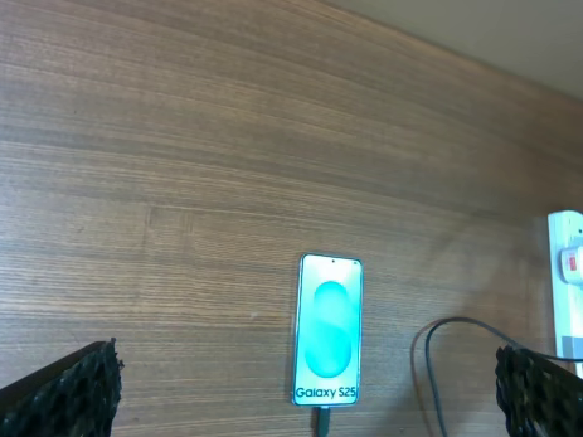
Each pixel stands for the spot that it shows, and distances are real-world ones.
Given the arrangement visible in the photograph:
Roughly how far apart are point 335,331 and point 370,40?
1.179ft

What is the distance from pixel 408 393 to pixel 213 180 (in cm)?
30.4

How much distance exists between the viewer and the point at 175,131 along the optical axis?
400 mm

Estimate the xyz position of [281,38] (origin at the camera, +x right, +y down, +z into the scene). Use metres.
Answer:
(-0.011, -0.204, 0.465)

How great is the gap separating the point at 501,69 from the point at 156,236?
1.789 feet

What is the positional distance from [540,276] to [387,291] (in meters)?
0.254

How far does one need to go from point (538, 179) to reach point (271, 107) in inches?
16.18

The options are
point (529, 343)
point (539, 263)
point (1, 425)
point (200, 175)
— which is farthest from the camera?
point (539, 263)

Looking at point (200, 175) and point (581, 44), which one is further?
point (581, 44)

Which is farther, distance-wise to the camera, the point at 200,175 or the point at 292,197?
the point at 292,197

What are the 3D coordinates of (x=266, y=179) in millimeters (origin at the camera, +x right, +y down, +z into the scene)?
(-25, -40, 423)

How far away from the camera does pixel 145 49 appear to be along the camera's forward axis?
0.406 meters

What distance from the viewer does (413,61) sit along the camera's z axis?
0.532 m

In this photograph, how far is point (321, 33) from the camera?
1.598ft

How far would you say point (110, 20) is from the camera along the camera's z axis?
0.399 meters

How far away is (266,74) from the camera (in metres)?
0.448

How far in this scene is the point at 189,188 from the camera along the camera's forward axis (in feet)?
1.290

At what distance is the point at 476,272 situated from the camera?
49.8 centimetres

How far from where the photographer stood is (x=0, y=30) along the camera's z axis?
364 mm

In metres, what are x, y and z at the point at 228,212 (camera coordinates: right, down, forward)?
(-0.061, -0.006, 0.402)

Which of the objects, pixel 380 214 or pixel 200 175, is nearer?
pixel 200 175

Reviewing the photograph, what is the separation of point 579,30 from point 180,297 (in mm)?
591

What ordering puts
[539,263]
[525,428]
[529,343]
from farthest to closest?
[539,263]
[529,343]
[525,428]
